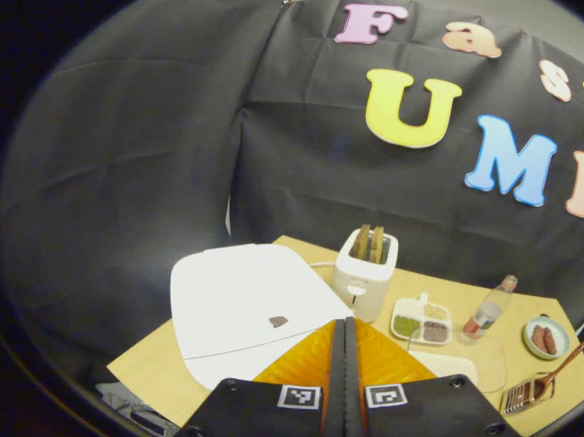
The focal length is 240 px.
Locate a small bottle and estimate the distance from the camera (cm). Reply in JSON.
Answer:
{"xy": [489, 309], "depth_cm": 33.7}

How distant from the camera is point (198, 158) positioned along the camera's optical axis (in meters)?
0.834

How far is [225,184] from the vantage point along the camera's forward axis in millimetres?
983

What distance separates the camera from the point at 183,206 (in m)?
0.855

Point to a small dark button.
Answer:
(277,321)

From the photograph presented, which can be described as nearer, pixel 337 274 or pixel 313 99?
pixel 337 274

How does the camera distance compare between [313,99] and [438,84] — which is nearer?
[438,84]

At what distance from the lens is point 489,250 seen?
0.644 metres

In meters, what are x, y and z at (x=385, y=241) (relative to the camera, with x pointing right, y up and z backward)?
(0.268, -0.076, -0.625)

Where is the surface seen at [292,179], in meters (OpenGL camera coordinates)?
(-0.003, 0.179, -0.934)

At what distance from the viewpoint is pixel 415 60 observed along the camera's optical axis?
0.589 metres

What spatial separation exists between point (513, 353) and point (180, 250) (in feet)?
4.013

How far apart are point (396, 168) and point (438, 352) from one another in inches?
27.09

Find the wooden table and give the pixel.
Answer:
(154, 372)

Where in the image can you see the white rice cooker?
(241,303)

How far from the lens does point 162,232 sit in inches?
31.94

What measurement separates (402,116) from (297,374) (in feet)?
2.891

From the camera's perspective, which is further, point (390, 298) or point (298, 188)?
point (298, 188)

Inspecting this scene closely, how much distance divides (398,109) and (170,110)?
82.3 cm

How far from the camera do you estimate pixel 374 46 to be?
0.634m

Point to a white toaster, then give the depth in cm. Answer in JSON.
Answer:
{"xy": [365, 274], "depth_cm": 47.3}

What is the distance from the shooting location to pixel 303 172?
2.963 ft
